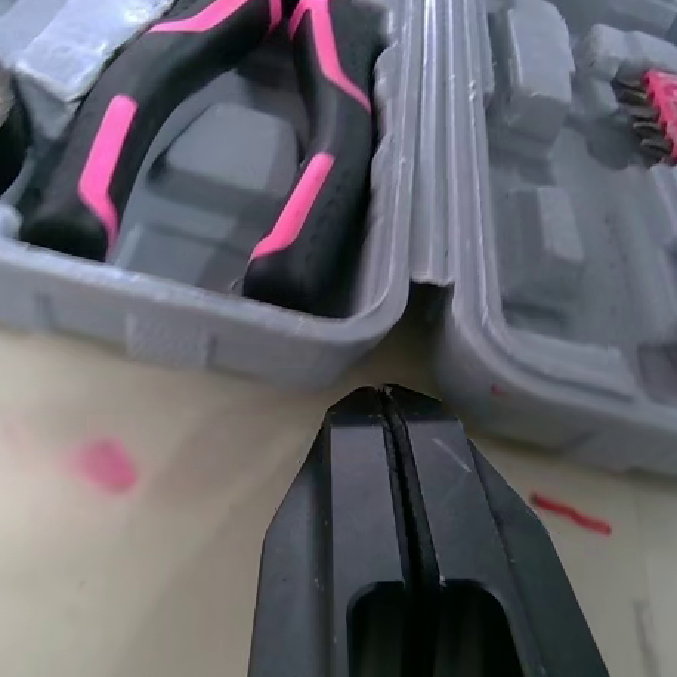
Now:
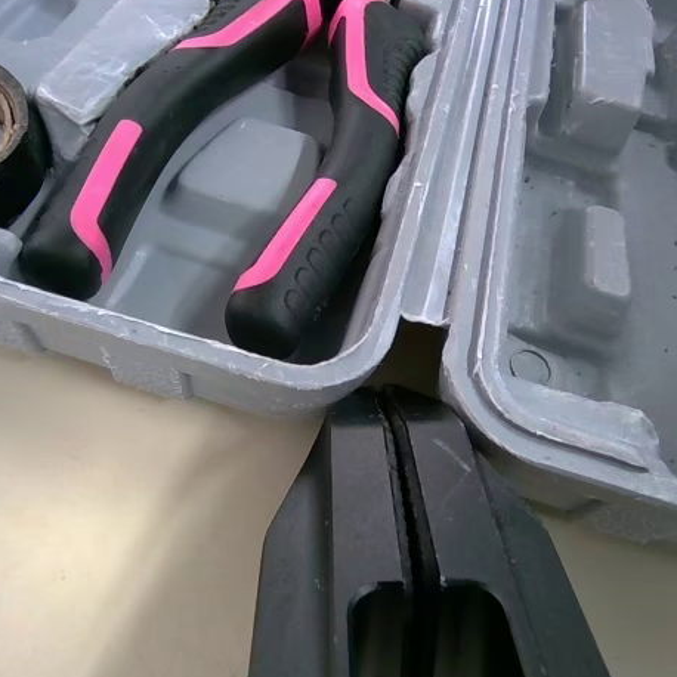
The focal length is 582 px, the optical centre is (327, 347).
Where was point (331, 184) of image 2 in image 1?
moved
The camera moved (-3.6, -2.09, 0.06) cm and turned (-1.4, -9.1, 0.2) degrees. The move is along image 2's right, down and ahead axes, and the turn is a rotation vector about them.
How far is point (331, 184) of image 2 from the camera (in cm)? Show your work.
Same point in image 1: it moved, so can't triangulate
Depth ≈ 9.9 cm
